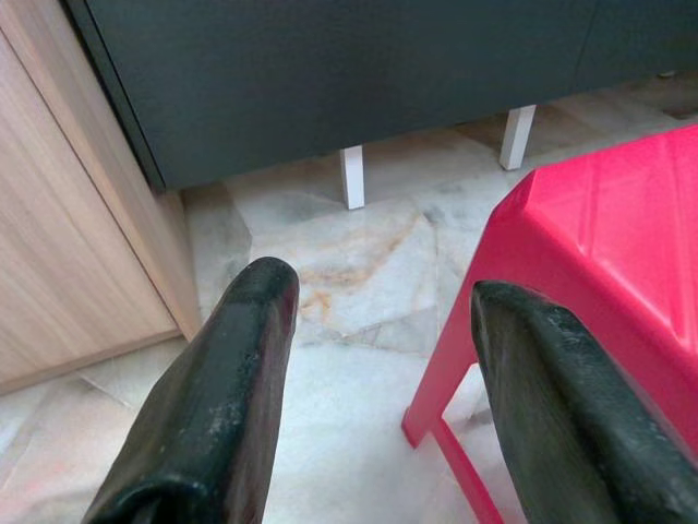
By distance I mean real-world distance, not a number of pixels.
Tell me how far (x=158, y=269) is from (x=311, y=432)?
1.030ft

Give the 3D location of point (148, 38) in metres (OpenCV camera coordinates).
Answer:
(-0.248, -0.274, 0.540)

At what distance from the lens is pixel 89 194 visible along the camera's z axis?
1.559 feet

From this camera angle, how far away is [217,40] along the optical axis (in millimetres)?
570

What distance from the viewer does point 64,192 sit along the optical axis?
46.4cm

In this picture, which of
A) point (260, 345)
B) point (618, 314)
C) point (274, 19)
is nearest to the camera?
point (260, 345)

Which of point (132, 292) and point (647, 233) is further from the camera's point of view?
point (132, 292)

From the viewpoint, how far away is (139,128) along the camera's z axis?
1.993ft

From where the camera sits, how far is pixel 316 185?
40.98 inches

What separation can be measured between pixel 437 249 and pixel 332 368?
330mm

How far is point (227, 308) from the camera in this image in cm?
7.5

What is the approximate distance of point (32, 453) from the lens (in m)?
0.638

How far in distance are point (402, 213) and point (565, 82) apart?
39.5 centimetres

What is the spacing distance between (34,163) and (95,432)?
1.376 ft

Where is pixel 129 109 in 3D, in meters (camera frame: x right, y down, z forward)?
(-0.295, -0.203, 0.586)

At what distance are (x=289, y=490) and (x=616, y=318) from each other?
501 millimetres

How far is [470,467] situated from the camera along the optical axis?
47.6cm

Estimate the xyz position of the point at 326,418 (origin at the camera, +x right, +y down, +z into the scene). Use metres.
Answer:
(-0.037, 0.230, 0.656)

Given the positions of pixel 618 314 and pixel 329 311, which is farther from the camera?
pixel 329 311

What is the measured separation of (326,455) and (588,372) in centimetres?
61.6

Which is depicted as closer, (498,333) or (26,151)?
(498,333)

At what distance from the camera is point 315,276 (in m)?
0.849

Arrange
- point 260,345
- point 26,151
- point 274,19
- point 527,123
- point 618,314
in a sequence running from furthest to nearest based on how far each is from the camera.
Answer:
1. point 527,123
2. point 274,19
3. point 26,151
4. point 618,314
5. point 260,345
